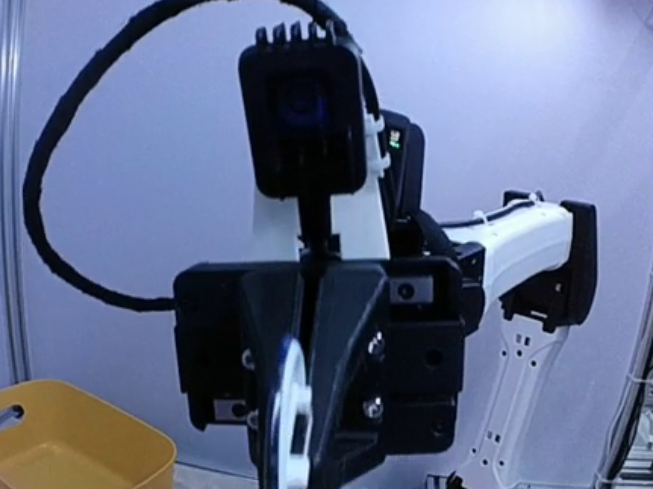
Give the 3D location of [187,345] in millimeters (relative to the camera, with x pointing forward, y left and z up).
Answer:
(178, 48, -35)

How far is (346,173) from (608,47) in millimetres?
654

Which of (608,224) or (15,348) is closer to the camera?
(608,224)

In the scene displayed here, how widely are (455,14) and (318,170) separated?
59.6 centimetres

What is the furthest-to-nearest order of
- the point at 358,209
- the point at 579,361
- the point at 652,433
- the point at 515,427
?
1. the point at 652,433
2. the point at 579,361
3. the point at 515,427
4. the point at 358,209

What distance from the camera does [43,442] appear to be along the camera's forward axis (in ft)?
2.35

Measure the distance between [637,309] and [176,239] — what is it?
68.5cm

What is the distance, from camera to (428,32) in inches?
26.23

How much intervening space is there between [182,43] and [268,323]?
0.68 meters

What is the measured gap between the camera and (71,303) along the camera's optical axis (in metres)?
0.82

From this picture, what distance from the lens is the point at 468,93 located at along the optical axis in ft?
2.21

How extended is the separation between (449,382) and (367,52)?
590 millimetres

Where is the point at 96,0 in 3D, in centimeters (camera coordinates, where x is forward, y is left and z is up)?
(72.1, 34.7, 38.6)

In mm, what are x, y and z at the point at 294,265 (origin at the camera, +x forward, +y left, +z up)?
(179, 11, -7)

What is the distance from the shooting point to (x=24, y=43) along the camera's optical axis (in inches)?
29.53

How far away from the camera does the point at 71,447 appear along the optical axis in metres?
0.72

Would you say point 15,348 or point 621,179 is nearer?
point 621,179

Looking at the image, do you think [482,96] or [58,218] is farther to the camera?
[58,218]

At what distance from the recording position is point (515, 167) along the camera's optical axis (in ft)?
2.23

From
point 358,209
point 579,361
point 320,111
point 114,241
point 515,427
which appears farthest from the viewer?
point 114,241

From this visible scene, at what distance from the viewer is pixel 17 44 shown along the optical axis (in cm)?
74.5

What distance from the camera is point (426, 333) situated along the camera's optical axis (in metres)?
0.18

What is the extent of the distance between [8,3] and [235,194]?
0.52 metres
